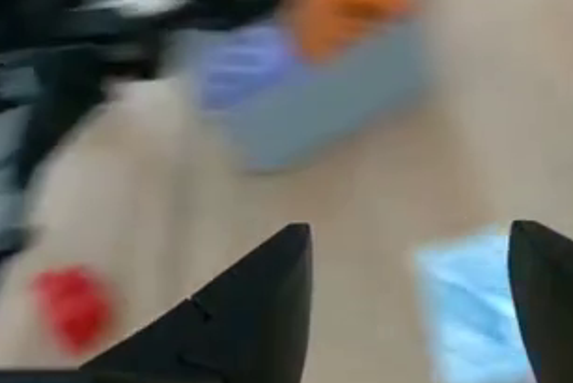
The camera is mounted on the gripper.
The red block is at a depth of 18 inches.
